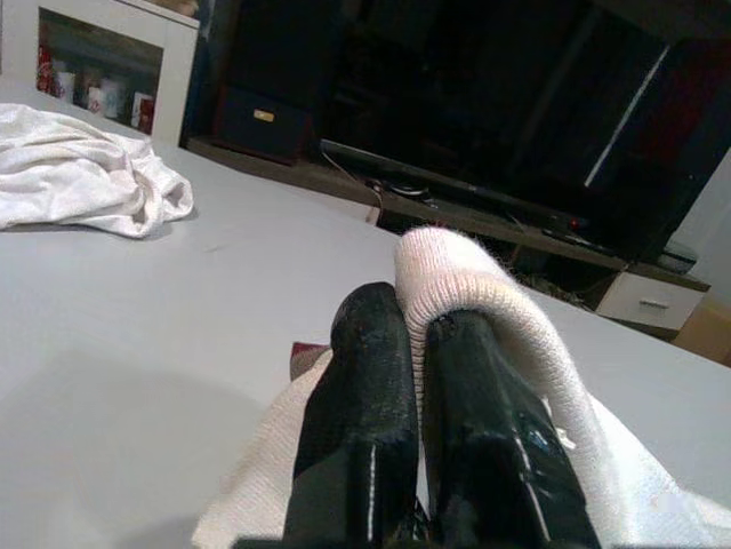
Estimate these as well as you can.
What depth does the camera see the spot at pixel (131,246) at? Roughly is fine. That's 39 centimeters.
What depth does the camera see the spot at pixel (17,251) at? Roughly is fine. That's 33 centimeters.
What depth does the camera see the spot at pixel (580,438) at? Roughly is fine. That's 9 centimeters.
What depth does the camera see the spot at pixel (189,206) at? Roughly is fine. That's 48 centimeters.
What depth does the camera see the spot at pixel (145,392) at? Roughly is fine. That's 25 centimeters.
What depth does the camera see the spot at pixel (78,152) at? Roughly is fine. That's 40 centimeters.
